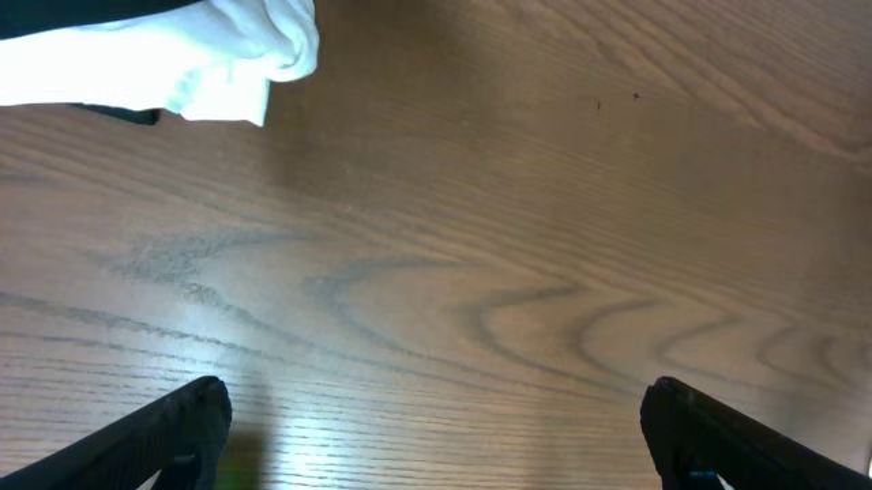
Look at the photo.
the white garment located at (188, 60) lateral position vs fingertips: 118 mm left
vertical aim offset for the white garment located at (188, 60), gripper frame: 60 mm up
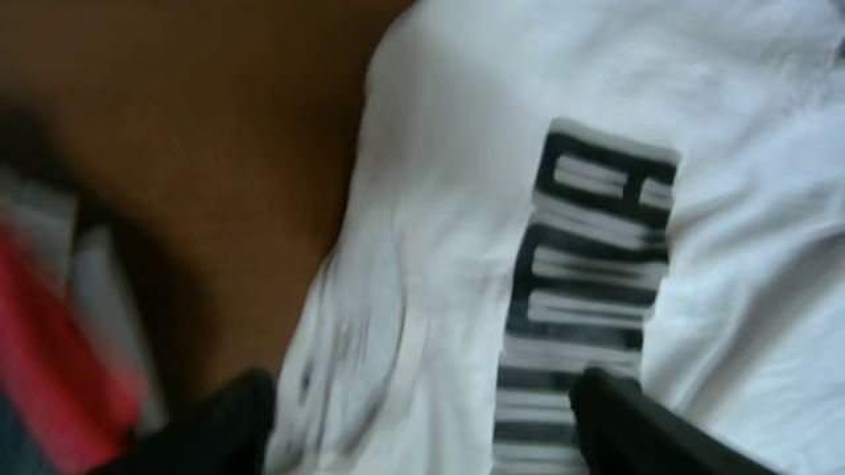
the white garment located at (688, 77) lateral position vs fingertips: 164 mm right
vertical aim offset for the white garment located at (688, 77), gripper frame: 46 mm up
